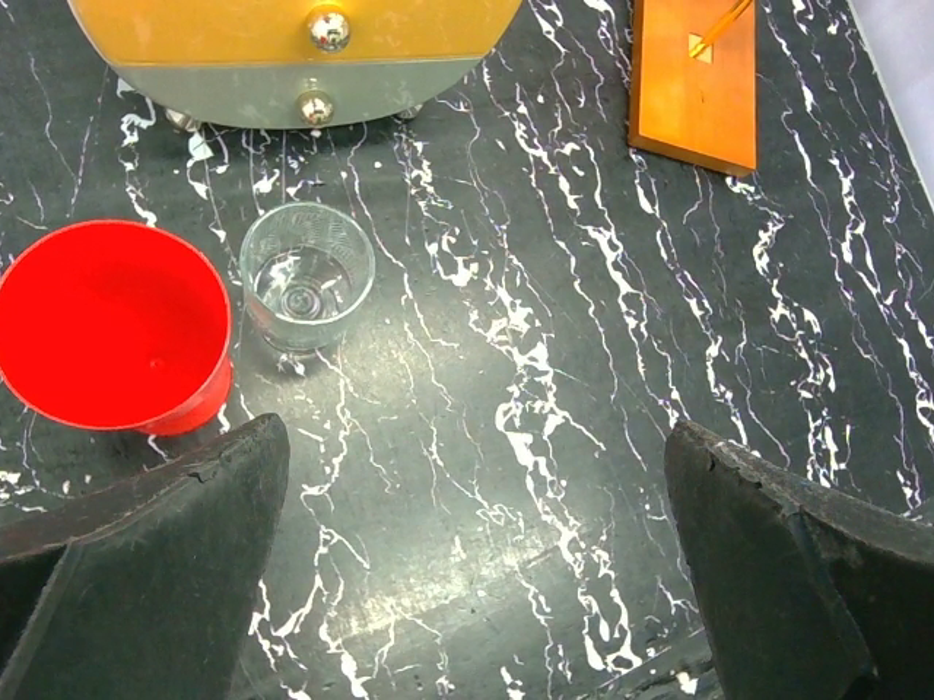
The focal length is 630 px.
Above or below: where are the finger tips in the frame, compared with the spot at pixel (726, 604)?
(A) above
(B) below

A

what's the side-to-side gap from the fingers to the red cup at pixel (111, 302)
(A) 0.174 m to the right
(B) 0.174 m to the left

B

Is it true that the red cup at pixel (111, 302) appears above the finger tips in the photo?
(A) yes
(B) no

A

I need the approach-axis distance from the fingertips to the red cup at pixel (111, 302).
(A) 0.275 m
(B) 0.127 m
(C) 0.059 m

B

